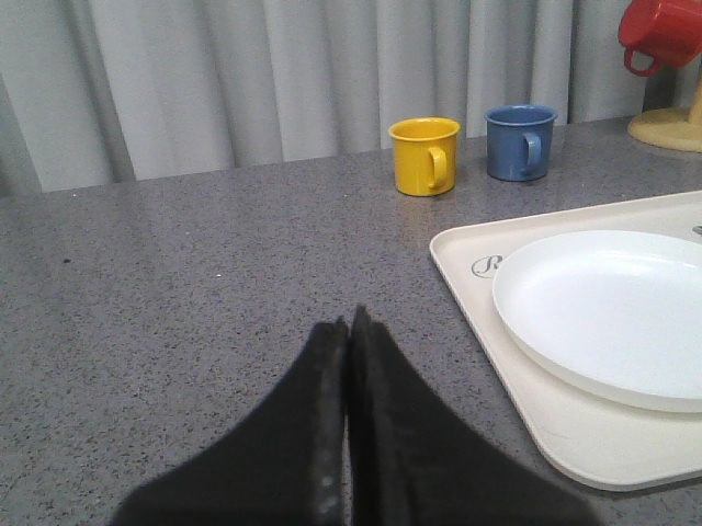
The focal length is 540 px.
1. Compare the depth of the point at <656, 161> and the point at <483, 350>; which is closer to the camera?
The point at <483, 350>
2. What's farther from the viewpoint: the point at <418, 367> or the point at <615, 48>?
The point at <615, 48>
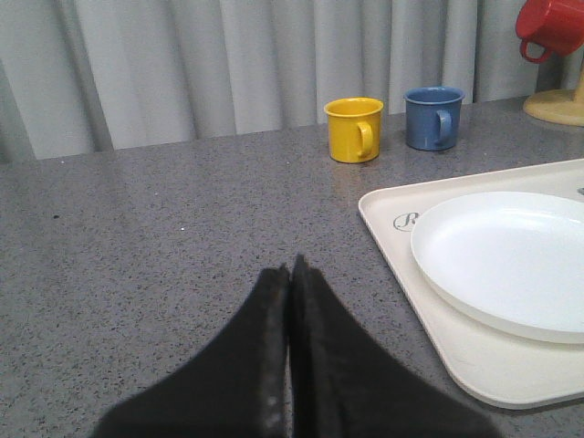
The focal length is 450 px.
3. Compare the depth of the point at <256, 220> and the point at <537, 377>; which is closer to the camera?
The point at <537, 377>
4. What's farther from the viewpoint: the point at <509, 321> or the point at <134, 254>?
The point at <134, 254>
